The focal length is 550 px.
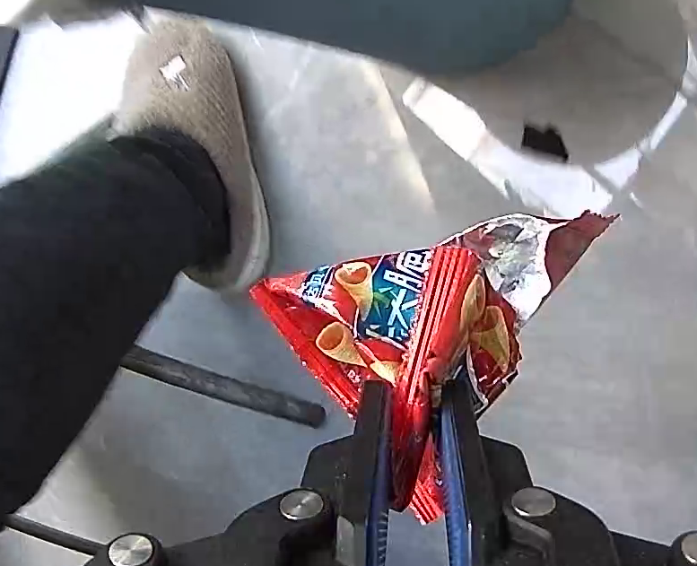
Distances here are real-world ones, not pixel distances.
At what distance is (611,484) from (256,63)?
1.401 feet

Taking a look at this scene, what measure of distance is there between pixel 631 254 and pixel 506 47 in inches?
5.25

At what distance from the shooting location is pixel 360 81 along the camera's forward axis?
0.383m

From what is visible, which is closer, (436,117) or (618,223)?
(618,223)

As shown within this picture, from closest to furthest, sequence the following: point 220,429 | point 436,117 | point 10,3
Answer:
point 10,3 → point 436,117 → point 220,429

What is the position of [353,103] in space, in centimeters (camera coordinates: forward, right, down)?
(38.8, 0.2, -13.0)

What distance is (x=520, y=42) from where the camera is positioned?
27.5 cm

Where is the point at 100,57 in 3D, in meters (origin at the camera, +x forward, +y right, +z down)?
(0.655, -0.347, -0.298)

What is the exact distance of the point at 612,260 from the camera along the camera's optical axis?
282mm

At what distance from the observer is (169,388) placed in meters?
0.566

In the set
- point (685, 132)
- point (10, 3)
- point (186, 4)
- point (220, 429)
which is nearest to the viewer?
point (10, 3)

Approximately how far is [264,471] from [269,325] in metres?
0.139

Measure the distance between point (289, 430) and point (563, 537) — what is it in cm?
41.3

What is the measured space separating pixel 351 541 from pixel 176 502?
0.597 meters

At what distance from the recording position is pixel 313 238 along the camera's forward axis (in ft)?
1.388

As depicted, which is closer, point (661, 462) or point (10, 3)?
point (10, 3)

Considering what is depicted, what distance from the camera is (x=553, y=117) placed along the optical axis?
0.295 m

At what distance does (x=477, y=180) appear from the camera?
0.331 metres

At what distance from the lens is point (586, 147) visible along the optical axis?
0.284 metres

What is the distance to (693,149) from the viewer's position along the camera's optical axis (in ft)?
0.805

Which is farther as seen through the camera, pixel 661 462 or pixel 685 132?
pixel 661 462

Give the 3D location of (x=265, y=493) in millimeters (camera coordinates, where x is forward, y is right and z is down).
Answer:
(486, -81, 196)

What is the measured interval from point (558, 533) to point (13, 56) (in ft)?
4.033
